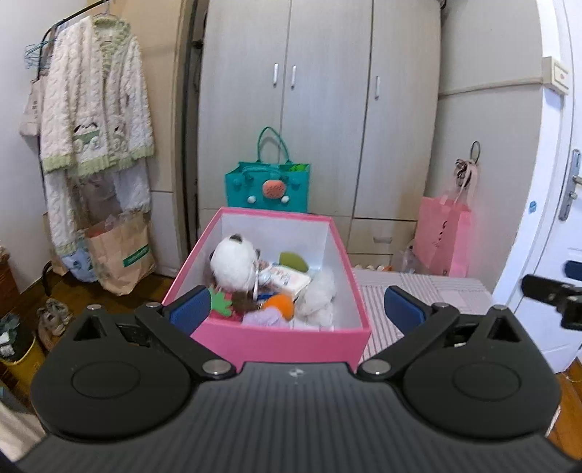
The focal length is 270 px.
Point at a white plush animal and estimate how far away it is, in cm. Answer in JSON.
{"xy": [235, 264], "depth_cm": 37.2}
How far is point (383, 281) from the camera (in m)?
0.51
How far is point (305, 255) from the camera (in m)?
0.52
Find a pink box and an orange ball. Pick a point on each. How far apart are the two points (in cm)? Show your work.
Pink box: at (280, 342), depth ~ 23.7 cm
Orange ball: at (282, 305), depth ~ 36.9 cm
Offset in the image plane ~ 0.4 cm
Depth offset = 36.9 - 23.7 = 13.2 cm
Total distance = sqrt(offset in the image plane**2 + depth offset**2) = sqrt(0.4**2 + 13.2**2) = 13.2 cm
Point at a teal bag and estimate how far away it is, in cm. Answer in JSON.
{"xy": [267, 189], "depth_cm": 94.0}
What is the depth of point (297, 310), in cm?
37.5
